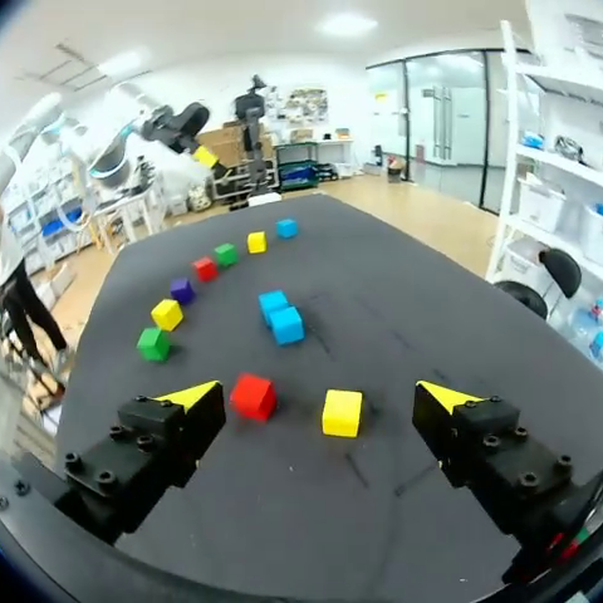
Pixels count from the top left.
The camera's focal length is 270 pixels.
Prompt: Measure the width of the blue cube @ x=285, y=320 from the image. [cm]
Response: 3.4 centimetres

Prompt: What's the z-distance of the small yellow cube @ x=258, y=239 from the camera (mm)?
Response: 496 millimetres

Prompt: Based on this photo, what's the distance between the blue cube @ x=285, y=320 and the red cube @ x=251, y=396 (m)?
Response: 0.104 metres

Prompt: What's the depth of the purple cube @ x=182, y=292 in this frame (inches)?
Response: 14.4 inches

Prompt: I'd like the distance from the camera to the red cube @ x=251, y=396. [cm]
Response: 21.3 centimetres

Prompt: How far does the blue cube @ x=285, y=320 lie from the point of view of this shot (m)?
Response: 0.296 metres

